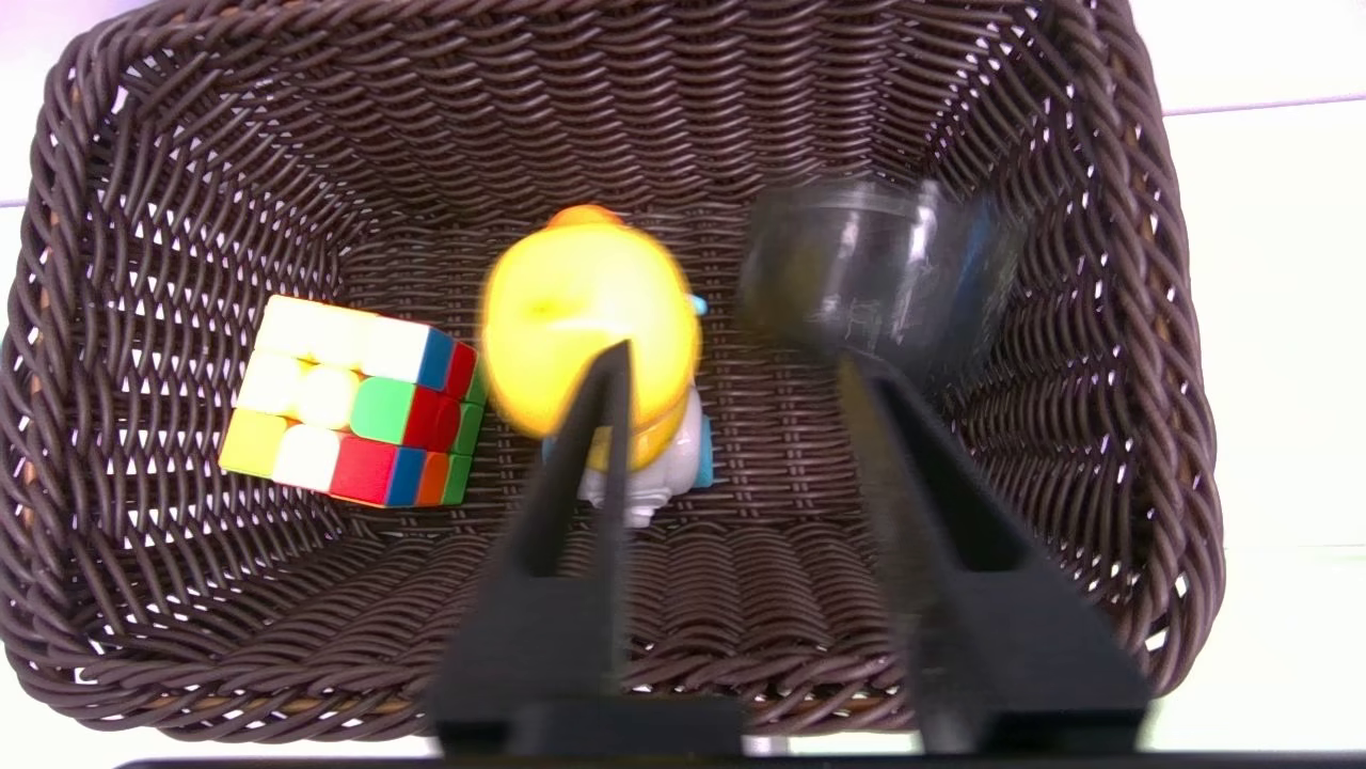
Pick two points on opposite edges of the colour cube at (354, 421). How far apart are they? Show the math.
Physical size ≈ 5.5 cm
Edge pixels: (336, 497), (380, 316)
Apparent size = √((380 − 336)² + (497 − 316)²) = 186 px
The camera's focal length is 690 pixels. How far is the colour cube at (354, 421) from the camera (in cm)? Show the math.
Depth = focal length × physical size ÷ apparent size = 690 × 5.5 ÷ 186 = 20.4 cm
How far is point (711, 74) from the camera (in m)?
0.214
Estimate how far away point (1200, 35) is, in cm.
28.2
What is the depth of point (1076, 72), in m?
0.175
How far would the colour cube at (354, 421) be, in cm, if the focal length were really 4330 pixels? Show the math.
Depth = focal length × physical size ÷ apparent size = 4330 × 5.5 ÷ 186 = 128.0 cm
